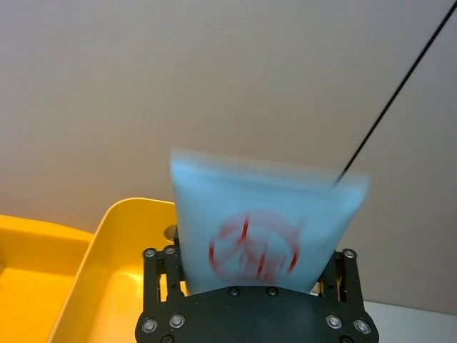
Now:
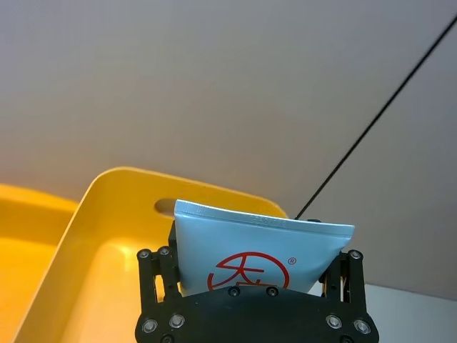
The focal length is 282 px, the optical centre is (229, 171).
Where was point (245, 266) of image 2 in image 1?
moved
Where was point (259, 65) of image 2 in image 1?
[254, 100]
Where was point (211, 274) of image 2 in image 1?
moved
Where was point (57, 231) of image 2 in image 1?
[72, 261]
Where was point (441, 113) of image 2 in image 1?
[423, 133]
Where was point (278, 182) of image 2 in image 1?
hidden
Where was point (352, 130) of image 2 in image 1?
[343, 153]
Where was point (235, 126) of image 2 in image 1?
[236, 155]
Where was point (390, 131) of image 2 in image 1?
[378, 152]
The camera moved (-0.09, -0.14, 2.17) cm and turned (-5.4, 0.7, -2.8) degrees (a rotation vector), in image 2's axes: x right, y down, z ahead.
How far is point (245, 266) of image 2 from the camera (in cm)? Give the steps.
Same point in image 1: it moved, so can't triangulate
Depth ≈ 13.4 cm
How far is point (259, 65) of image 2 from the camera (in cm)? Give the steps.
Same point in image 1: (254, 100)
Lens distortion: small
With the camera's turn undone = (254, 100) rotated by (5.4, -0.7, 2.8) degrees = (255, 72)
Disparity in y = 72 - 65 = 7 px, too small to triangulate
Depth ≈ 21.5 cm
